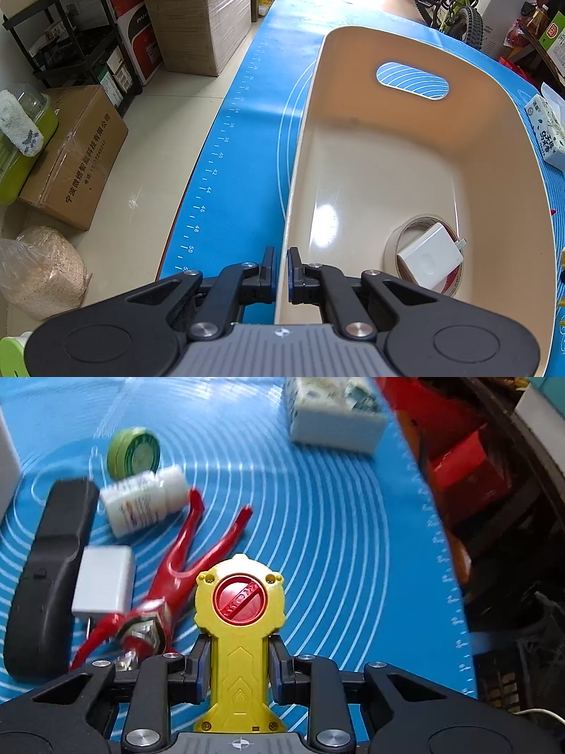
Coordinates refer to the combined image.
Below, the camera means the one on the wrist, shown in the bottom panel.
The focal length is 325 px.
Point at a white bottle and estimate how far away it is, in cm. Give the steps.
Location: (142, 504)
Edges: (136, 474), (157, 523)
Apparent span = √((157 - 136)² + (523 - 474)²) = 53 px
Actual span ≈ 3.8 cm
Depth = focal length · actual span / apparent span = 325 · 3.8 / 53 = 23.3 cm
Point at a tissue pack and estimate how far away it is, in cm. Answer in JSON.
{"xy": [333, 400], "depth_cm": 26.3}
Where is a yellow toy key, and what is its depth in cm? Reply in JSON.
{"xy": [240, 612], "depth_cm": 12.6}
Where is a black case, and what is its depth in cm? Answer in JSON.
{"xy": [48, 578], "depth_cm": 19.3}
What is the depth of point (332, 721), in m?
0.064
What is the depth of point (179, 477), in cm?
22.4
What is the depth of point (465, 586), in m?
0.591
